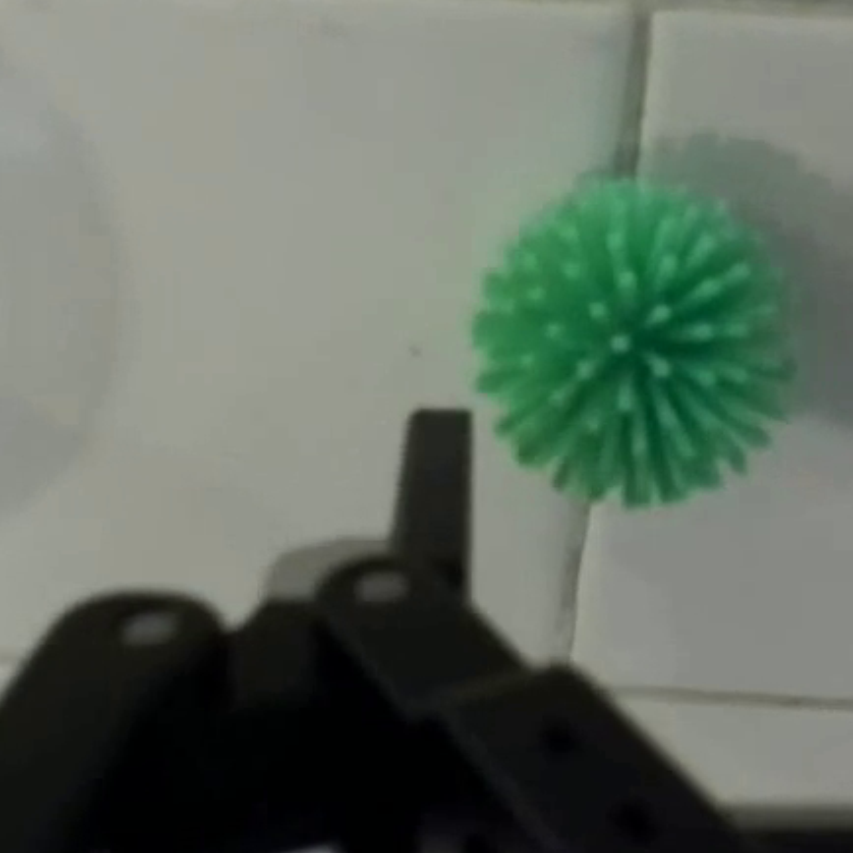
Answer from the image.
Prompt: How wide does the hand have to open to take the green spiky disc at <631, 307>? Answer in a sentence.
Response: The breadth of the green spiky disc at <631, 307> is about 3.7 cm.

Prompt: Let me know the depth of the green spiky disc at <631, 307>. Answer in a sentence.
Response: From the lens, the green spiky disc at <631, 307> is about 17.1 cm away.

